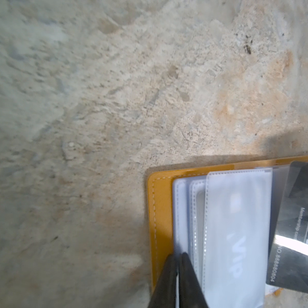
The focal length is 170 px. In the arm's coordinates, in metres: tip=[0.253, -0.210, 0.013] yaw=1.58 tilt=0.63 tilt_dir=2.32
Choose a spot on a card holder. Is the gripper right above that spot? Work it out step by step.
Card holder: at (162, 213)
Going straight down, the gripper lands at: (176, 257)
Gap right in the image ≈ -0.010 m
Gap up in the image ≈ 0.026 m
Image right, in the arm's axes = (cos(yaw), sin(yaw)) = (cos(1.58), sin(1.58)) = (-0.009, 1.000)
Image up, in the arm's axes = (-sin(yaw), cos(yaw)) = (-1.000, -0.009)
Move = gap right × image right + gap up × image up = -0.010 × (-0.009, 1.000) + 0.026 × (-1.000, -0.009) = (-0.026, -0.010) m
Goal = tip + move = (0.253, -0.210) + (-0.026, -0.010) = (0.227, -0.220) m
Length of the move = √((-0.026)² + (-0.010)²) = 0.028 m
Lined up (within 0.02 m)? 0.028 ≥ 0.02, so no
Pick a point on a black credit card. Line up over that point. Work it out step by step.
Black credit card: at (306, 202)
Going straight down, the gripper lands at: (176, 257)
Gap right in the image ≈ 0.089 m
Gap up in the image ≈ 0.023 m
Image right, in the arm's axes = (cos(yaw), sin(yaw)) = (cos(1.58), sin(1.58)) = (-0.009, 1.000)
Image up, in the arm's axes = (-sin(yaw), cos(yaw)) = (-1.000, -0.009)
Move = gap right × image right + gap up × image up = 0.089 × (-0.009, 1.000) + 0.023 × (-1.000, -0.009) = (-0.024, 0.089) m
Goal = tip + move = (0.253, -0.210) + (-0.024, 0.089) = (0.229, -0.121) m
Length of the move = √((-0.024)² + 0.089²) = 0.092 m
Lined up already (within 0.02 m)? 0.092 ≥ 0.02, so no
